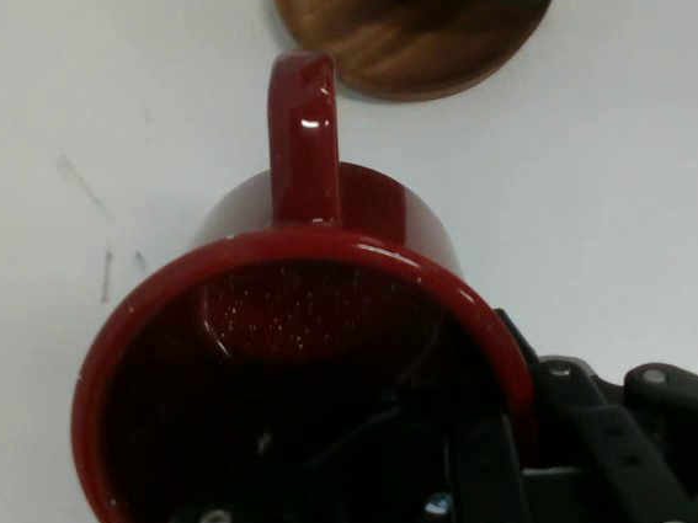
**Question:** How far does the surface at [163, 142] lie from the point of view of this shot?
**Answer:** 37.9 centimetres

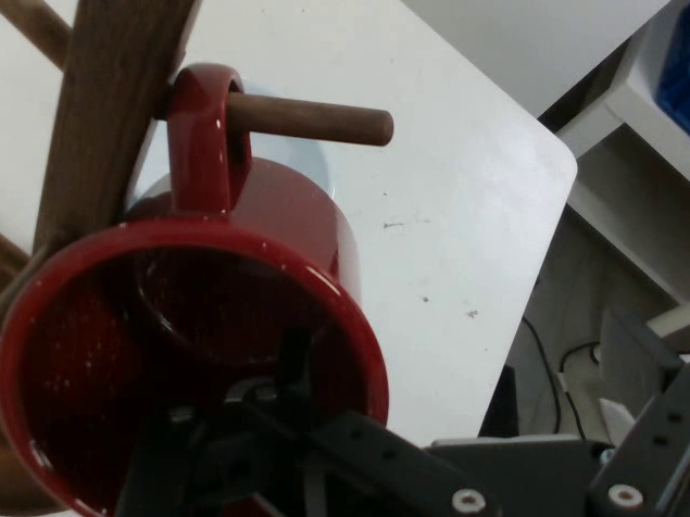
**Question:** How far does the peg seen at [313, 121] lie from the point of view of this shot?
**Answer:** 17.1 centimetres

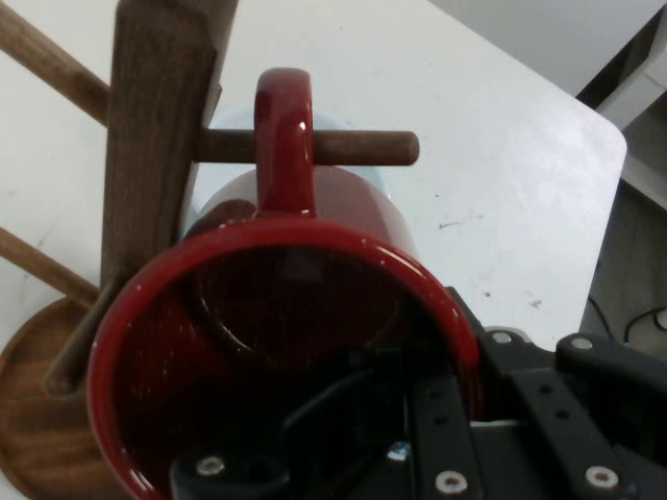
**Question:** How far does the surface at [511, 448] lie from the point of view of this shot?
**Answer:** 11.3 centimetres

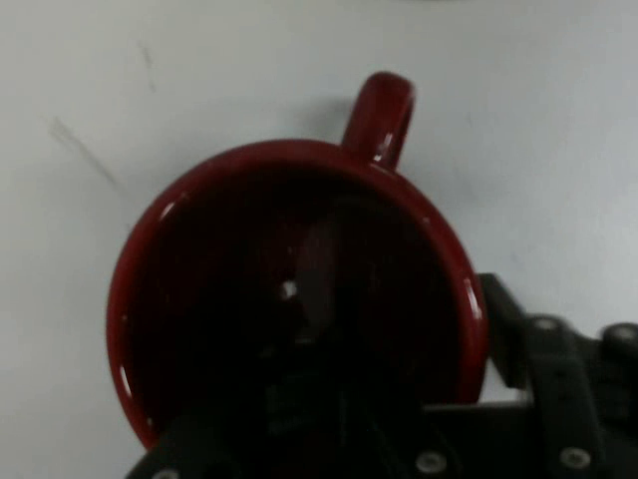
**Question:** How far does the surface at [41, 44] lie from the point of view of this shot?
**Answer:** 24.0 centimetres

